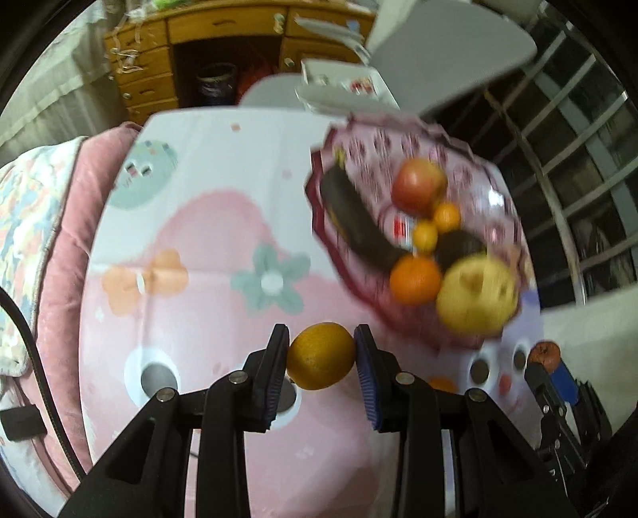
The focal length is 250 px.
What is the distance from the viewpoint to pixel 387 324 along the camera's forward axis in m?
0.166

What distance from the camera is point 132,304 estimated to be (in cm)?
19.5

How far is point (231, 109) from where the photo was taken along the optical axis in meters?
0.295

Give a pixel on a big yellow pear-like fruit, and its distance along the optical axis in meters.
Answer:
[477, 293], 0.155 meters

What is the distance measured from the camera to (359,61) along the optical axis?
0.747 m

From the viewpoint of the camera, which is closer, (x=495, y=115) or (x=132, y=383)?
(x=132, y=383)

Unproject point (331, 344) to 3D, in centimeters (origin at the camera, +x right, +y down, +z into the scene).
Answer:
(0.7, 3.3, 10.7)

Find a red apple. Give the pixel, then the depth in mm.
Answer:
(418, 184), 229 mm

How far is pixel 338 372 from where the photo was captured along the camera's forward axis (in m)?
0.107

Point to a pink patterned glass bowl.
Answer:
[485,175]

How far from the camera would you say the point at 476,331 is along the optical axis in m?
0.156

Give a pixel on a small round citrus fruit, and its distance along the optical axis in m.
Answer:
[321,356], 0.104 m

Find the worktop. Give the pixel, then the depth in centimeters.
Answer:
(207,223), 23.6 centimeters

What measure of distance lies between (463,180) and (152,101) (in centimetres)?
135.2

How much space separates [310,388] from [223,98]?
1.469 meters

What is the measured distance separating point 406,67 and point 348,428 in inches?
29.66

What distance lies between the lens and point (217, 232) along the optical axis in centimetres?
23.5

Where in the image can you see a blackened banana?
(355, 215)

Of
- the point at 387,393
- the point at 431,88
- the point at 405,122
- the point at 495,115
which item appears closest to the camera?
the point at 387,393

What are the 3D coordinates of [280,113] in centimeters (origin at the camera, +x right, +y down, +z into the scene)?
(-5.4, -23.1, 30.6)

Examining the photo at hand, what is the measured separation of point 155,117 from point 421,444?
1.516 feet

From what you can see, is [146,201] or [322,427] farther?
[146,201]

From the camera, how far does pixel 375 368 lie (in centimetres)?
8.1
